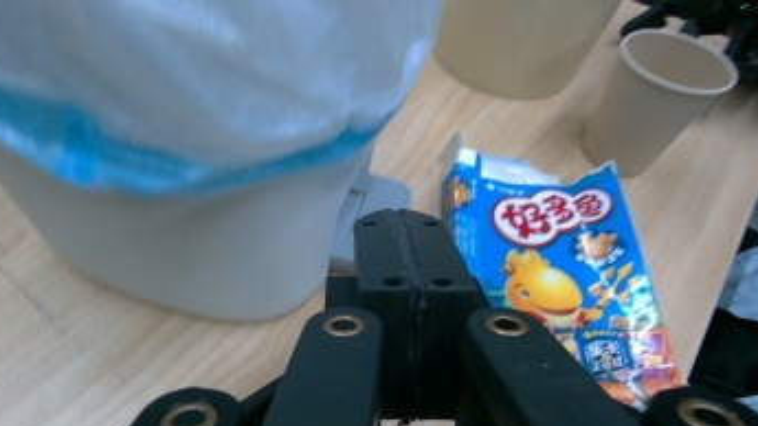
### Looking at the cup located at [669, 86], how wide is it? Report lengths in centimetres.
approximately 6.5 cm

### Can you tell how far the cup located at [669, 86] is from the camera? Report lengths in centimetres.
approximately 29.9 cm

